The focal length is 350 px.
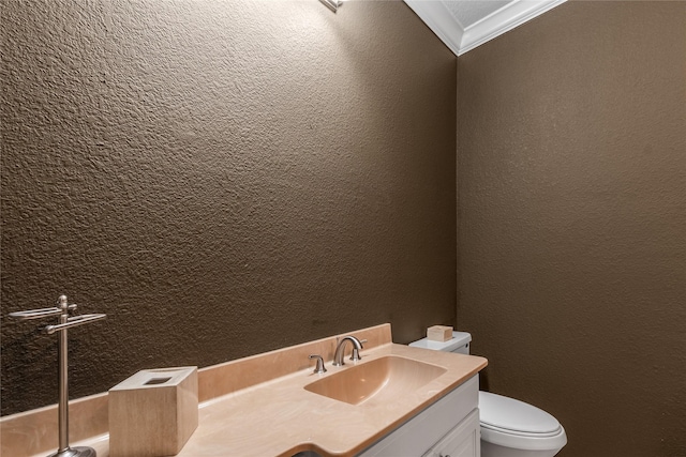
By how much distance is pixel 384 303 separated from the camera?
5.26ft

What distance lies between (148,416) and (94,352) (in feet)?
0.72

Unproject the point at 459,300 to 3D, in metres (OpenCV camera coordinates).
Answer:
(0.72, 0.45, 2.19)

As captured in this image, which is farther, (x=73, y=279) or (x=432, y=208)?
(x=432, y=208)

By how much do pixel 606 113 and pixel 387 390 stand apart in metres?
1.65

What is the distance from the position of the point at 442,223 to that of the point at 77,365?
178 cm

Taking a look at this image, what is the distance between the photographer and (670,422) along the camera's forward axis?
1.50 meters

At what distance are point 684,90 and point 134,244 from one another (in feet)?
7.09

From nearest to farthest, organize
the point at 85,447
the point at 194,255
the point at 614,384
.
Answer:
the point at 85,447 < the point at 194,255 < the point at 614,384

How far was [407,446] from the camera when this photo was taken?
2.92ft

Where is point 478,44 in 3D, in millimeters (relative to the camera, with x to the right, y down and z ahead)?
(839, -1140, 2172)

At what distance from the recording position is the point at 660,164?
1544mm

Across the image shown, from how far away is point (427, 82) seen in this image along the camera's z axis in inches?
77.8

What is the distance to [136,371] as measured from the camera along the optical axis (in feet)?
2.73

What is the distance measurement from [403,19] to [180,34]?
1.28 metres

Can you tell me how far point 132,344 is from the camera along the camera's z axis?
83 centimetres

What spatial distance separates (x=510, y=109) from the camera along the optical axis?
2025 millimetres

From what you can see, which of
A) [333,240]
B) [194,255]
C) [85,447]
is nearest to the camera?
[85,447]

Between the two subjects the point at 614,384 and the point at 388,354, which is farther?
the point at 614,384

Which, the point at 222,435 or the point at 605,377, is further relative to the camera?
the point at 605,377

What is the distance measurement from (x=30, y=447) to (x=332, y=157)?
3.75ft

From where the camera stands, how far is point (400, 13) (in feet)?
5.89

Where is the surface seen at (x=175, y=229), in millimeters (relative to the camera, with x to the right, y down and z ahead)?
(-436, 3, 913)
